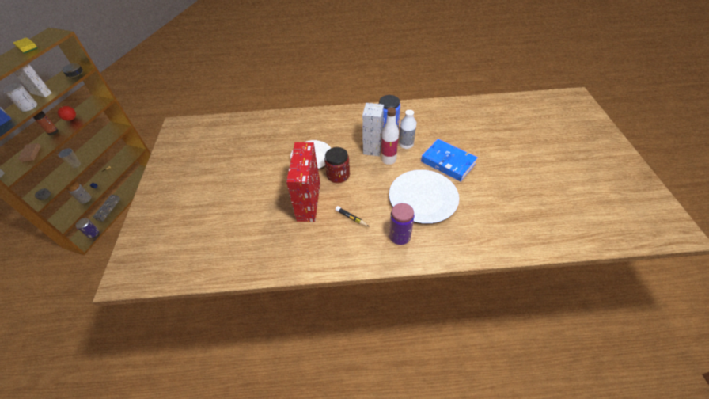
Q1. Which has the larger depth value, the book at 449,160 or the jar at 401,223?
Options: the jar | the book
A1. the book

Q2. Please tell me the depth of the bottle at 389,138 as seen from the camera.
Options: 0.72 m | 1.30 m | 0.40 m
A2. 1.30 m

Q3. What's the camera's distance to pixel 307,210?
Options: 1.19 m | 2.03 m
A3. 1.19 m

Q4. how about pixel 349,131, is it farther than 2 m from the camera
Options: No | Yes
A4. No

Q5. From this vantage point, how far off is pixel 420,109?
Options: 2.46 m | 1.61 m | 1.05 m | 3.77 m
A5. 1.61 m

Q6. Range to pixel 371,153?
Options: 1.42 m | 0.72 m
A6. 1.42 m

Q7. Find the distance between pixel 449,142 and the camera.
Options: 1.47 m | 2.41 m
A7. 1.47 m

